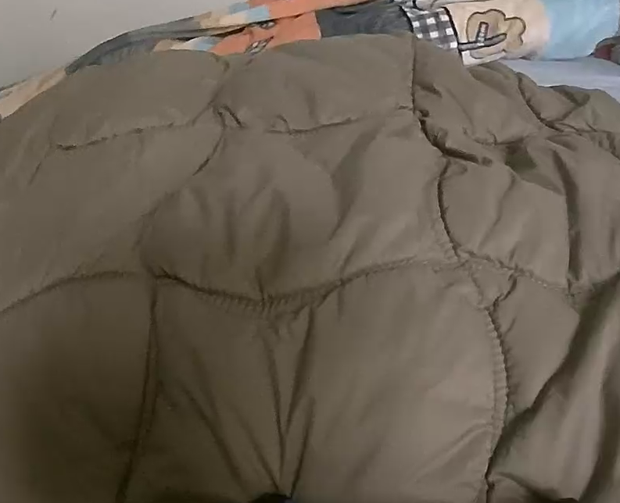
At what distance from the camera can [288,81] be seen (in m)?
0.218

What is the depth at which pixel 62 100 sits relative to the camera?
25.0 cm

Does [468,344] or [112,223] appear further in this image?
[112,223]

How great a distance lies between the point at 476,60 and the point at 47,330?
2.127 ft

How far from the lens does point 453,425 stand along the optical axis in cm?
9.5

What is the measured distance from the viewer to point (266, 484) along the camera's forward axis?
0.096 meters

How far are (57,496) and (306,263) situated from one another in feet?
0.291

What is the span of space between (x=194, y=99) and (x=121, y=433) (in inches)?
6.48

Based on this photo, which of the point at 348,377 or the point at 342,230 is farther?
the point at 342,230

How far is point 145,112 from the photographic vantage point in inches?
8.43

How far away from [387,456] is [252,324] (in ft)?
0.152

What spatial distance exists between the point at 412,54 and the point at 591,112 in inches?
3.84

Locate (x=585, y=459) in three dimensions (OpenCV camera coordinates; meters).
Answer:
(0.060, 0.044, 0.085)

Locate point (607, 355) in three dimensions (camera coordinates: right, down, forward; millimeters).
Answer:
(73, 23, 101)

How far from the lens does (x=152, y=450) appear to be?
10.4 cm

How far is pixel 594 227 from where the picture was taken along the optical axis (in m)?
0.140

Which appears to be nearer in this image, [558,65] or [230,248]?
[230,248]

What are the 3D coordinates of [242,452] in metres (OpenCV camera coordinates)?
(-0.016, 0.043, 0.100)

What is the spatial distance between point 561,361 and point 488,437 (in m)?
0.030

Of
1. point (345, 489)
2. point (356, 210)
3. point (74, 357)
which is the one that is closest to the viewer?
point (345, 489)

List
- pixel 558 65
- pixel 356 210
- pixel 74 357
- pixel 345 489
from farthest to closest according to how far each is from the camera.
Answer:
pixel 558 65, pixel 356 210, pixel 74 357, pixel 345 489

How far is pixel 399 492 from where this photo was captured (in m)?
0.088

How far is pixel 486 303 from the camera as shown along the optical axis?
11.7 centimetres
